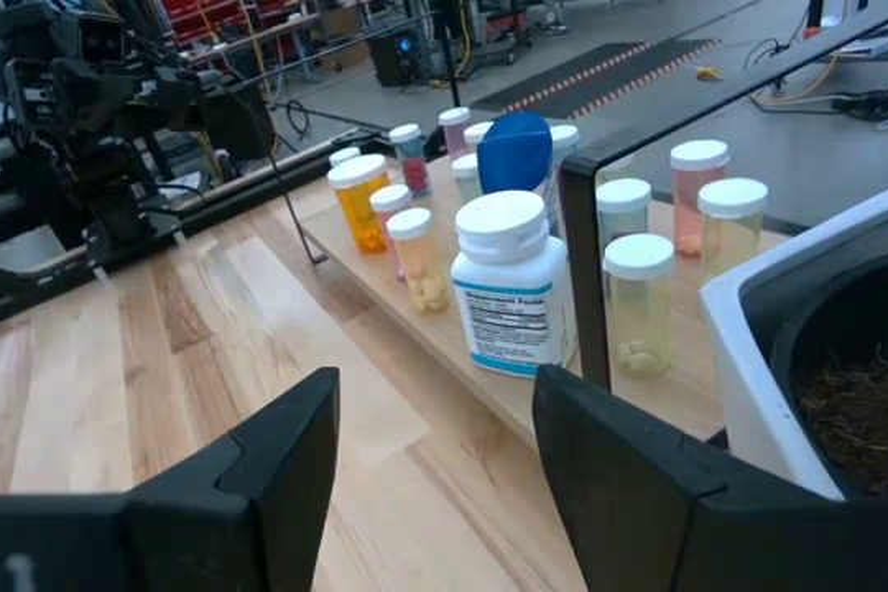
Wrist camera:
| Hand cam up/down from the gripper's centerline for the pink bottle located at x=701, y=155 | up |
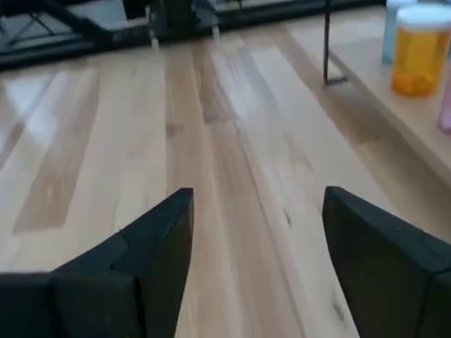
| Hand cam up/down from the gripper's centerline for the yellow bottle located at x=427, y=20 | up |
